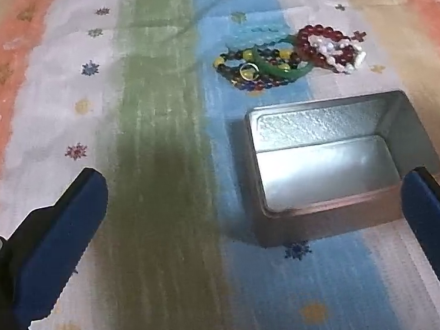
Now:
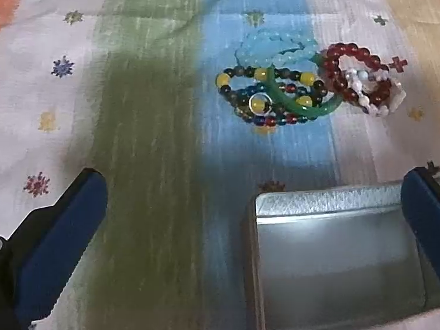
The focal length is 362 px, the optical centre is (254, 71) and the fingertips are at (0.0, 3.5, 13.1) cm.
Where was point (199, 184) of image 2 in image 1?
[207, 135]
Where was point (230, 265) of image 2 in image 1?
[239, 192]
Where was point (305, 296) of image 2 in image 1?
[306, 210]
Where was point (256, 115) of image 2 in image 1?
[247, 81]
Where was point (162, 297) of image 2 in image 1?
[183, 220]
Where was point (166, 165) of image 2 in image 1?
[179, 125]
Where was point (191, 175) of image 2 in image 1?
[200, 130]
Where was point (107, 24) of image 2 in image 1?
[123, 34]
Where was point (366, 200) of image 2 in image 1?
[347, 132]
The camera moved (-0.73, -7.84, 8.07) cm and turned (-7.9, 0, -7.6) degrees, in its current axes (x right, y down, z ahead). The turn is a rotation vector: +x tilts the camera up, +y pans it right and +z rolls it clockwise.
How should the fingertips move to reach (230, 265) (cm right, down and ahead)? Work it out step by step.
Match in image 1: (239, 192)
Lens distortion: too large to triangulate
Estimated depth ≈ 22.7 cm
Right of the camera ≈ -1.7 cm
Down from the camera ≈ 13.5 cm
From the fingertips = (right, down, depth) − fingertips = (-1.7, 13.5, 22.7) − (0.0, 3.5, 13.1) = (-1.7, 10.0, 9.6) cm
Is that point where the fingertips would close? no
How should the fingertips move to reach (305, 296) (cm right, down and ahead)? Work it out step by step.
Match in image 1: (306, 210)
Lens distortion: too large to triangulate
Estimated depth ≈ 21.8 cm
Right of the camera ≈ 3.6 cm
Down from the camera ≈ 15.9 cm
From the fingertips = (right, down, depth) − fingertips = (3.6, 15.9, 21.8) − (0.0, 3.5, 13.1) = (3.6, 12.4, 8.7) cm
Is that point where the fingertips would close? no
